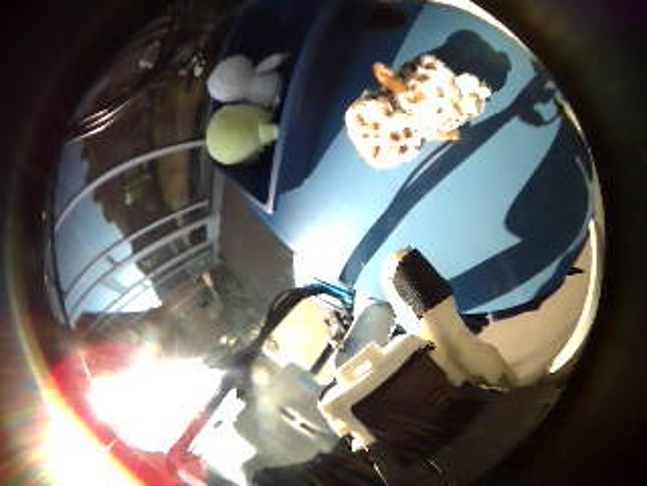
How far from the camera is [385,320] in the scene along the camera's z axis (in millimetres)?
335

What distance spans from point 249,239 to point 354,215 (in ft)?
7.500

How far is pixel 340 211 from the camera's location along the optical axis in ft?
0.917

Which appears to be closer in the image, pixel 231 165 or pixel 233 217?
pixel 231 165

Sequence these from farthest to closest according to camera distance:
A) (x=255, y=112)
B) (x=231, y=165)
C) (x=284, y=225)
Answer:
(x=284, y=225), (x=231, y=165), (x=255, y=112)

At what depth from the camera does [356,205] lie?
25.6cm

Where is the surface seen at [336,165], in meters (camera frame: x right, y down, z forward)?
(0.023, -0.123, 0.241)

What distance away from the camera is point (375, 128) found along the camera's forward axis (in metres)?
0.121

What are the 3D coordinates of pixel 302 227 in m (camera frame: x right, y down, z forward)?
(-0.048, -0.027, 0.358)

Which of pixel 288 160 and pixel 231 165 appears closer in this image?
pixel 288 160

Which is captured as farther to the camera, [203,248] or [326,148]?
[203,248]

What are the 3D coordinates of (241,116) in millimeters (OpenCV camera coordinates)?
(-133, -201, 189)

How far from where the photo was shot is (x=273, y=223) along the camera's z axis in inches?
16.25

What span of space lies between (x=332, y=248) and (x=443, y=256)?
21.4 centimetres

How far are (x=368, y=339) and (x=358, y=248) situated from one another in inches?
8.09

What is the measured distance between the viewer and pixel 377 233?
0.258 metres

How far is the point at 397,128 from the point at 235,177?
0.284m

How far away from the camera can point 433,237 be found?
8.05 inches

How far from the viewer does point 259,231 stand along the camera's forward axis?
76.05 inches

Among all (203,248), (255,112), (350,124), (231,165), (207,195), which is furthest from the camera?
(203,248)

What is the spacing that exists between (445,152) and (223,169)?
38.9 centimetres

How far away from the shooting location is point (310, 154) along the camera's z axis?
245mm

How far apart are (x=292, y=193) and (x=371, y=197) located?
173 mm
